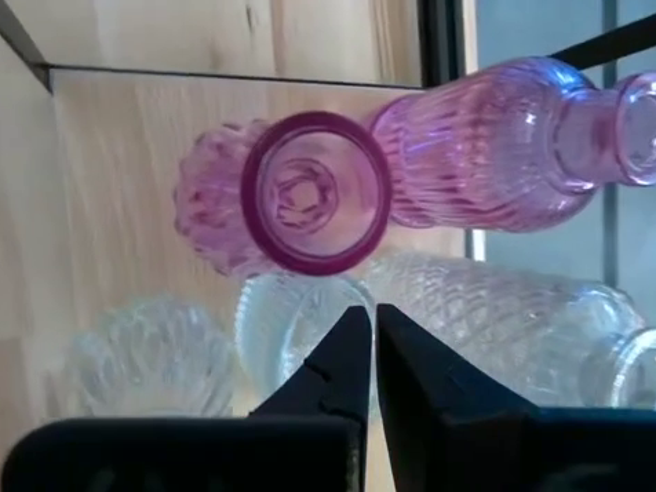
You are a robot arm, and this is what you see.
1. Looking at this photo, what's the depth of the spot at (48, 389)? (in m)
I'd estimate 0.222 m.
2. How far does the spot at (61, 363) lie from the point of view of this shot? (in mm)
223 mm.
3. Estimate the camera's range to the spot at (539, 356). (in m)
Approximately 0.130 m.
